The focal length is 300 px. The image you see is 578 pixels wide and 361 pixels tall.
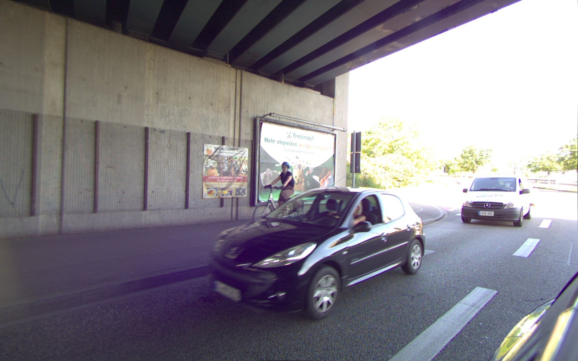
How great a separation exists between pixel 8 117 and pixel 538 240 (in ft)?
40.7

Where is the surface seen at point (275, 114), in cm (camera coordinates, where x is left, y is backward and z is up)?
(29, -918, 185)

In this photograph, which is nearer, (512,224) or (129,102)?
(129,102)

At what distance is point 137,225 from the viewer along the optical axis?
7.29 meters

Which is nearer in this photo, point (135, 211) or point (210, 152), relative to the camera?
point (135, 211)

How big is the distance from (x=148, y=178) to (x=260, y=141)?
11.3 feet

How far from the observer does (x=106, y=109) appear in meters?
6.84

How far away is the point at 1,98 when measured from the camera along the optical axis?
570 centimetres

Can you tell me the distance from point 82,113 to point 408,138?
181 feet

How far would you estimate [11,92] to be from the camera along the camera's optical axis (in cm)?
581

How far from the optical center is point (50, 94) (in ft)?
20.4

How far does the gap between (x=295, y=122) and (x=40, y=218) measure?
740 cm

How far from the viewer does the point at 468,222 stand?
37.3 ft

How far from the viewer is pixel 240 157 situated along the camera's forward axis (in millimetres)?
9145

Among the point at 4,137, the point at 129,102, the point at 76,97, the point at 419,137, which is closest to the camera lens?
the point at 4,137

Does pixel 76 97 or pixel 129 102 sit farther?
pixel 129 102

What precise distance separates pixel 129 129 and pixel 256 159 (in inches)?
143

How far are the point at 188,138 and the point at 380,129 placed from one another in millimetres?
61377

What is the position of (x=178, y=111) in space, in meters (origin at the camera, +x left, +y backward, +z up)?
(2.83, -7.93, 1.68)

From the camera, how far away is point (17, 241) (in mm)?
5520

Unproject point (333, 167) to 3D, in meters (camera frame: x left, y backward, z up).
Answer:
(-1.90, -11.74, 0.36)

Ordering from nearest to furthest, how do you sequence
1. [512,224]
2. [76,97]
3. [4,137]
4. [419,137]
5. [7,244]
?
1. [7,244]
2. [4,137]
3. [76,97]
4. [512,224]
5. [419,137]

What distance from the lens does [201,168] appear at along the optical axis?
8.37 m
